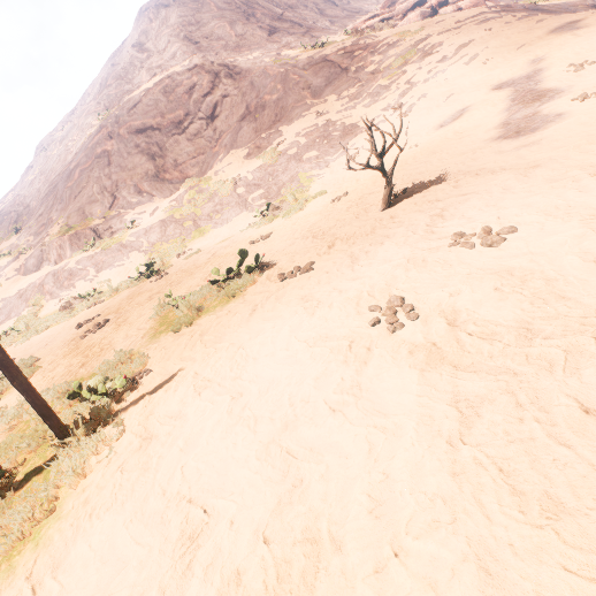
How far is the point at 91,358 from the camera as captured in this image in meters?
7.48

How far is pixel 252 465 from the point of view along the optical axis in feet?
9.51

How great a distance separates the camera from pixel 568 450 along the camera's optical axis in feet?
6.91

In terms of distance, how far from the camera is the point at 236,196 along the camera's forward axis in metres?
17.5

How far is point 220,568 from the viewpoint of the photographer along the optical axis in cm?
222

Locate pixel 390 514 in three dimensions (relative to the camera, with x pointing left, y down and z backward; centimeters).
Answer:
(-53, 126, -217)

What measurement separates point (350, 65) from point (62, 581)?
2442cm

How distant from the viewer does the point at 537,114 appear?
31.6ft

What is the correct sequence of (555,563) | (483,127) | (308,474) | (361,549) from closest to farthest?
(555,563), (361,549), (308,474), (483,127)

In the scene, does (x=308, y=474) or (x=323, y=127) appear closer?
(x=308, y=474)

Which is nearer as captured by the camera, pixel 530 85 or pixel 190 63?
pixel 530 85

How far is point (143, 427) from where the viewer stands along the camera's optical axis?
13.5 ft

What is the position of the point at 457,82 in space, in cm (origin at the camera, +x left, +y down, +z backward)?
(-605, -826, -1454)

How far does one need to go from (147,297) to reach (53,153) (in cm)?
3434

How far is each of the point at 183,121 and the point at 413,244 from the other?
23674 millimetres

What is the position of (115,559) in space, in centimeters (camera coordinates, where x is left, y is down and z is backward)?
(135, 193, -262)

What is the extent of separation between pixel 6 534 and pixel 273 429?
2567mm

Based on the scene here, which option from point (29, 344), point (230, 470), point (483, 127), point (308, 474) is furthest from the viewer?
point (29, 344)

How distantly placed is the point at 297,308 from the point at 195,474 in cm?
276

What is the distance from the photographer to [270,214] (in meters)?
14.0

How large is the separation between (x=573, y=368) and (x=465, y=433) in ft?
2.87

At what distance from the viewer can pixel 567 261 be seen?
3.71 m

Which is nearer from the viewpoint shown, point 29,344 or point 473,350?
point 473,350
